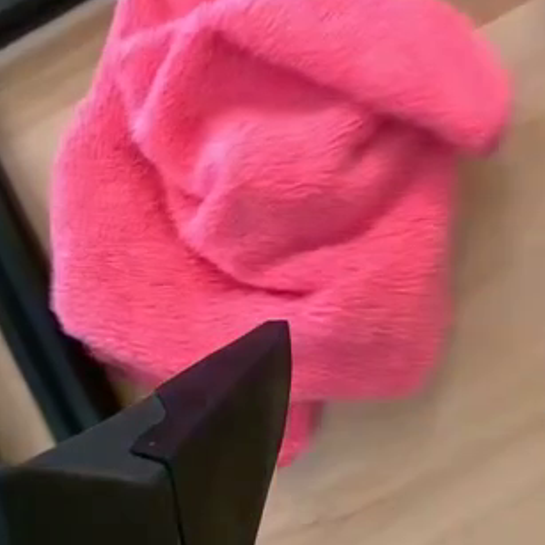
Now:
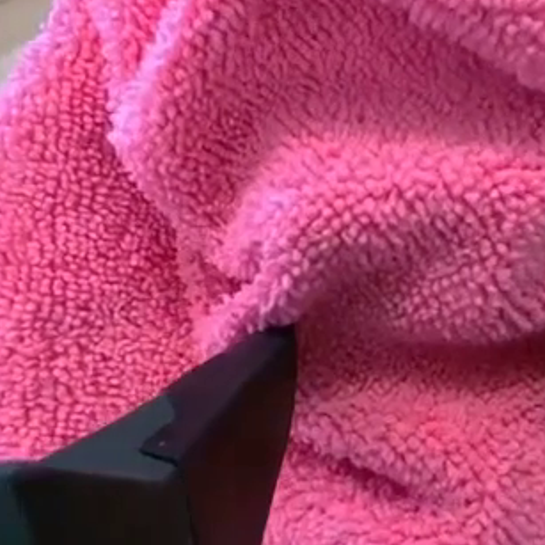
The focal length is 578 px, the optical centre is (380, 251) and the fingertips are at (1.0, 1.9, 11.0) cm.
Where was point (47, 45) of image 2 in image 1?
[92, 100]
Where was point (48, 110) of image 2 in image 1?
[96, 132]
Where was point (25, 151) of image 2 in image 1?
[86, 154]
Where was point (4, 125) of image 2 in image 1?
[75, 140]
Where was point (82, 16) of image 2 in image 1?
[110, 85]
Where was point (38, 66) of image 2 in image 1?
[89, 110]
